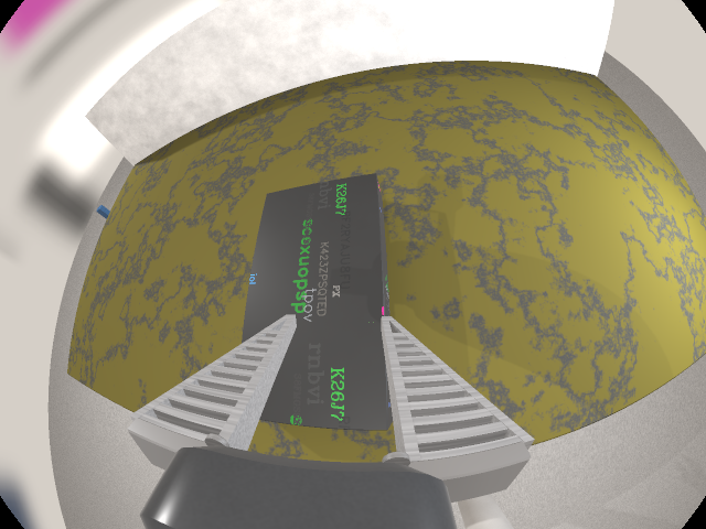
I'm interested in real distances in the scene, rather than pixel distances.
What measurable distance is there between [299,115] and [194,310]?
1.349ft

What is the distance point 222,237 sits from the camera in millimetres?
365

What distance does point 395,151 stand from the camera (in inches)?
14.04

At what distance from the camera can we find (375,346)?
0.202 meters

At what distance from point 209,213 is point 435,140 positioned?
1.267 feet

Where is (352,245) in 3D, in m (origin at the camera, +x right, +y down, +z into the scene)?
(-0.001, -0.018, 0.247)

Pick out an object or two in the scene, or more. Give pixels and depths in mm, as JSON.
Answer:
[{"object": "box", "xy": [329, 301], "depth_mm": 228}]

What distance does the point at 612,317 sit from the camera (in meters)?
0.189

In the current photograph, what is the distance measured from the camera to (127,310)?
362 millimetres

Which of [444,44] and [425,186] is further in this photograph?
[444,44]

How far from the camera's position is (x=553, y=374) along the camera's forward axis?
7.53 inches

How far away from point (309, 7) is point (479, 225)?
0.546 meters

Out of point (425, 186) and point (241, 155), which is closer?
point (425, 186)

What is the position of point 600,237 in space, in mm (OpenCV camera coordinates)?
(317, -35, 229)

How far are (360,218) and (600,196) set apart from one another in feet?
1.157

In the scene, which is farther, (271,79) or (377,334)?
(271,79)

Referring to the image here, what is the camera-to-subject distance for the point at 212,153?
0.492 metres

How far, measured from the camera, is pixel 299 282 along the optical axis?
0.243m
